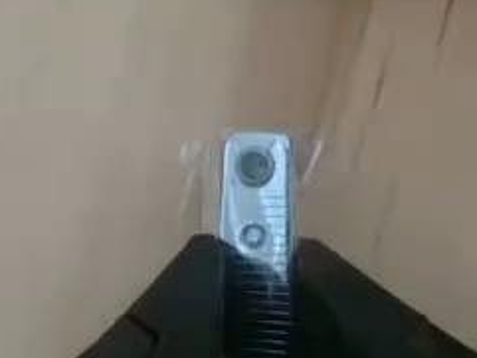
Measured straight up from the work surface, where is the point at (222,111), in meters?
Relative to the work surface, the height of the point at (222,111) is 0.00 m.
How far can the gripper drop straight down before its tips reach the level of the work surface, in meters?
The fingertips are 0.02 m off the work surface.
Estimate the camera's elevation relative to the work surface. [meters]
The lens's height over the work surface is 0.13 m.
